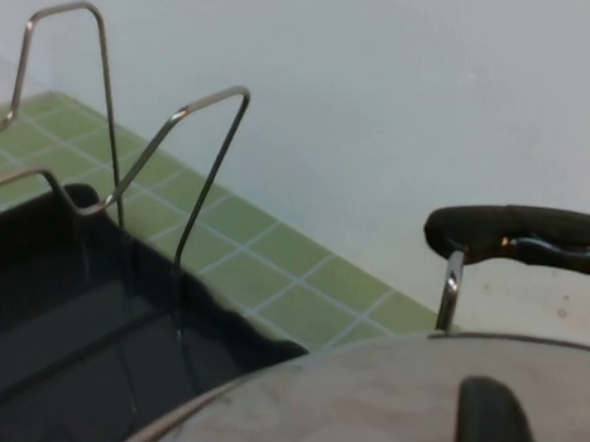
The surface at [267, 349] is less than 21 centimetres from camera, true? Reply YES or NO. NO
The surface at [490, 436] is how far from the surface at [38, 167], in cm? About 50.6 centimetres apart.
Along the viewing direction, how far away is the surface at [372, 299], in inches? 18.3 inches.
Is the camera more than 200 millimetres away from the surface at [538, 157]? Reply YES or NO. YES
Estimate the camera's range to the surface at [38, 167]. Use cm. Estimated at 55.2 centimetres.
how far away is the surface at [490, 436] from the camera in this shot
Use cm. 9.5 centimetres or so.
